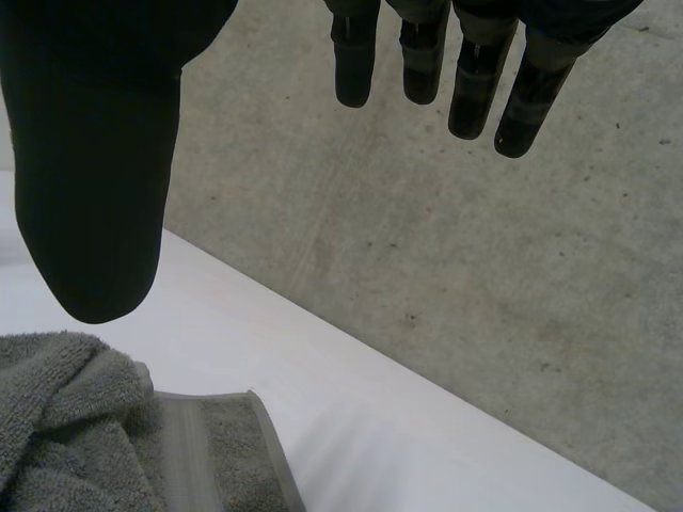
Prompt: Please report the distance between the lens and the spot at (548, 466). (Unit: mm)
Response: 550 mm

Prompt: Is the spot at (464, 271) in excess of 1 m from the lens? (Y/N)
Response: N

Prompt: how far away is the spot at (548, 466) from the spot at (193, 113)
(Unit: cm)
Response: 80.8 cm

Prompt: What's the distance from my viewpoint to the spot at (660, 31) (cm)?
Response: 52.7 cm

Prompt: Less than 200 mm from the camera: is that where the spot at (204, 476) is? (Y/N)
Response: N

